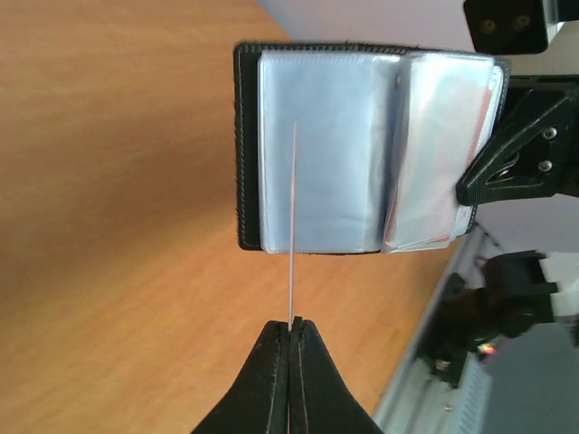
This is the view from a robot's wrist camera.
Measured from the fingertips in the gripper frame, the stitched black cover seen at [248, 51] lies 2.0cm to the left, 6.8cm up and 10.5cm forward.
